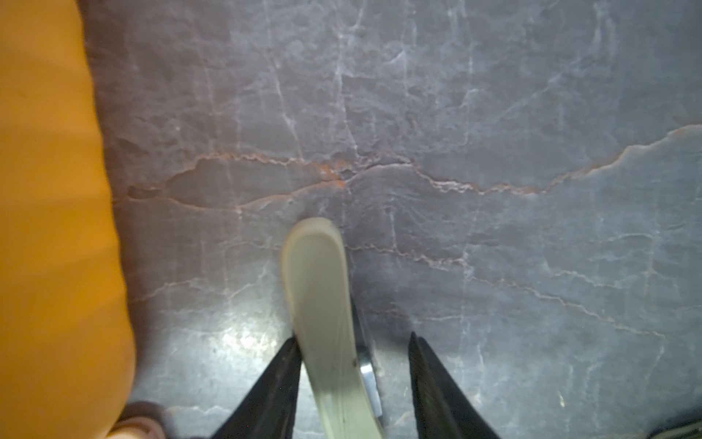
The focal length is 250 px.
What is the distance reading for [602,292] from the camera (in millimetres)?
95

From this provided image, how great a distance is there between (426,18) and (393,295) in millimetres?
86

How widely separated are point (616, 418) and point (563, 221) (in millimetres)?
88

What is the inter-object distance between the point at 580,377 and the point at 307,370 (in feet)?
0.36

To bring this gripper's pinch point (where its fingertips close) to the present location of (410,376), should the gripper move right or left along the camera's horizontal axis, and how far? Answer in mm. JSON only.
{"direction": "right", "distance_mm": 23}

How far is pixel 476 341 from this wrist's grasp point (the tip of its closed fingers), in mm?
48

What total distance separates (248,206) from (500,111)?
8.9 centimetres

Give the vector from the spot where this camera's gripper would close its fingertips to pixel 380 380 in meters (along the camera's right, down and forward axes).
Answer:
(0.011, 0.010, 0.001)

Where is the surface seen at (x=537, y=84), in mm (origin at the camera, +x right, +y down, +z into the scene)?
(62, -40, 81)

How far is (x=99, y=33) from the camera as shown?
7.3cm

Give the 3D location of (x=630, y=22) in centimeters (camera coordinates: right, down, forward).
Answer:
(9.0, -5.8, 7.9)

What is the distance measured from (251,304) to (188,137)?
0.06 metres

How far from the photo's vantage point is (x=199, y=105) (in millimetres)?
77

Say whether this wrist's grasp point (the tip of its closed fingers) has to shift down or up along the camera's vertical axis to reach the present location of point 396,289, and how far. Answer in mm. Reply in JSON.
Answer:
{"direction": "up", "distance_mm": 25}

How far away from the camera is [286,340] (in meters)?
0.09

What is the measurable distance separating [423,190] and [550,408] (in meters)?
0.10

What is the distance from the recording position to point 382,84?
0.08 m

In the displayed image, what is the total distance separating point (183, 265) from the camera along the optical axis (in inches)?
3.36

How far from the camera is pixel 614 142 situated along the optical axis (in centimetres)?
8.5

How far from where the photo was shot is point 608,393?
0.10 metres

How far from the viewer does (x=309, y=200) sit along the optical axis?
0.08 m

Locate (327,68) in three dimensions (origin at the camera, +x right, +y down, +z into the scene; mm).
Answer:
(-7, -43, 77)
